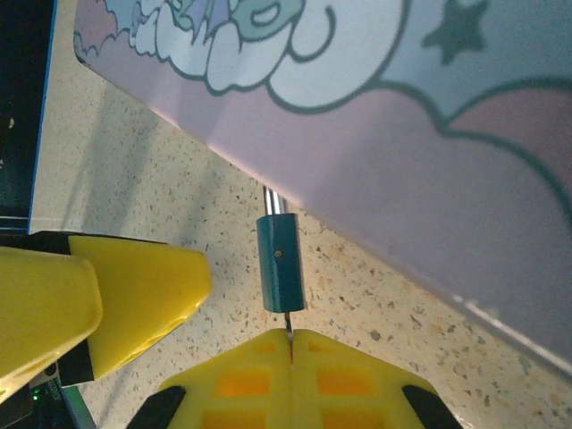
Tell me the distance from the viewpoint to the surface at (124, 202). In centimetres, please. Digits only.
27.1
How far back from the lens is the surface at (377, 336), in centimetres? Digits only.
11.6
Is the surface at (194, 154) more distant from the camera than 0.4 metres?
no
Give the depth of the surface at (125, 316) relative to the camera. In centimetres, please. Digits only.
13.1
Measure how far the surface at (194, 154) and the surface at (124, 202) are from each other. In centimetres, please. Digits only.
10.2
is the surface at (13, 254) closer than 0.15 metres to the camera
yes
